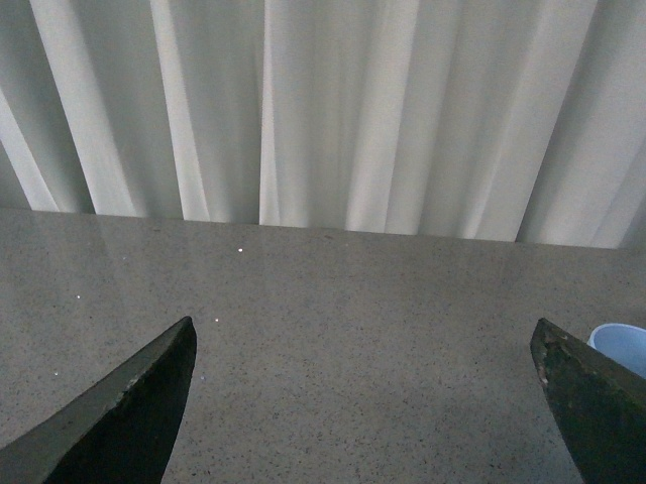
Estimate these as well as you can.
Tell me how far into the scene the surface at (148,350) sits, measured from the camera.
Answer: It's roughly 3.3 inches from the lens.
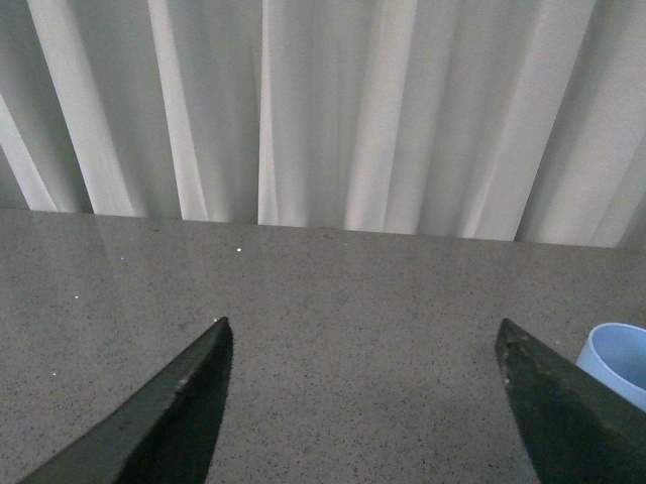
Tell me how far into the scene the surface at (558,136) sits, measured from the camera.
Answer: It's roughly 22.7 inches from the lens.
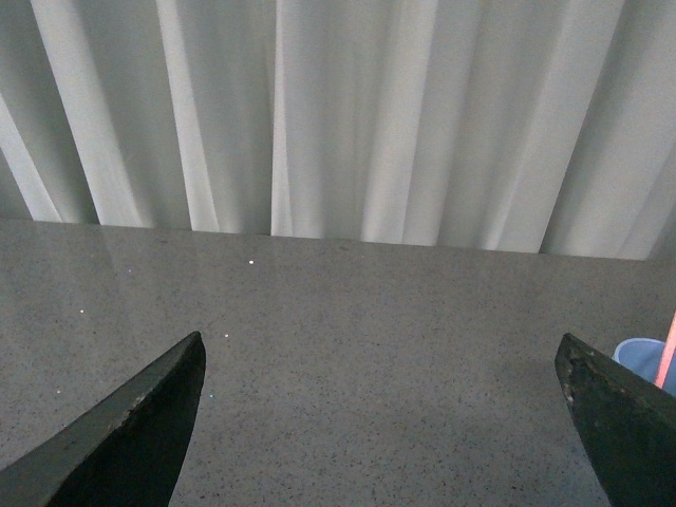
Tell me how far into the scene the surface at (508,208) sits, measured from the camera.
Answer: It's roughly 24.2 inches from the lens.
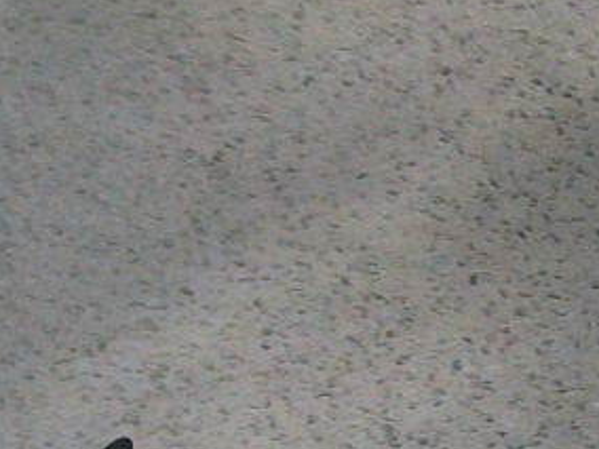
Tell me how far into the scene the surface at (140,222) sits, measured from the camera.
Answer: It's roughly 11.2 inches from the lens.
